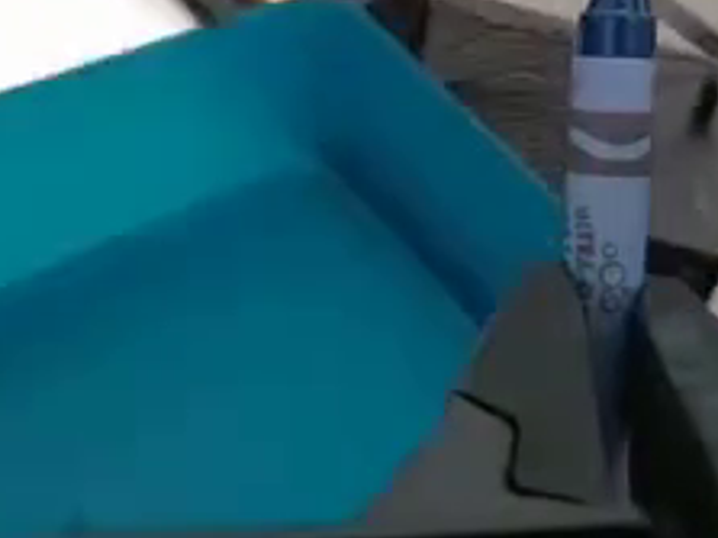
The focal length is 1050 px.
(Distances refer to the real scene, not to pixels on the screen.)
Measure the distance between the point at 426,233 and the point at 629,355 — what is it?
1.099ft

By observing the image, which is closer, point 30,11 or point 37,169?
point 37,169

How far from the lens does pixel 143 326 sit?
1.330 ft

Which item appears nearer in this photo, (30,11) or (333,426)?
(333,426)

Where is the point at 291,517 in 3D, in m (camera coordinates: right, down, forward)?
(-0.020, 0.080, 0.359)

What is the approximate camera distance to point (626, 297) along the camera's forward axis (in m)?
0.098

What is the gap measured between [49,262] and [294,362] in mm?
103

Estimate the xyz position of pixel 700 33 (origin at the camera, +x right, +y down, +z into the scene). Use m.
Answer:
(0.688, -0.471, 2.008)

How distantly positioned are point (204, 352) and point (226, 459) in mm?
47

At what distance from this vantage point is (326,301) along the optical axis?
16.56 inches

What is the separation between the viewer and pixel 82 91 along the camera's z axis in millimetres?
387

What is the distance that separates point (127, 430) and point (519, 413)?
31.9cm

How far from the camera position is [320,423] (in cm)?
38.7

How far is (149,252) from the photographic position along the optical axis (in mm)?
430

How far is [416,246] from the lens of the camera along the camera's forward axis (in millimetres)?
431

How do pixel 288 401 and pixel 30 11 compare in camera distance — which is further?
pixel 30 11

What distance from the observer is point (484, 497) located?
0.209 ft
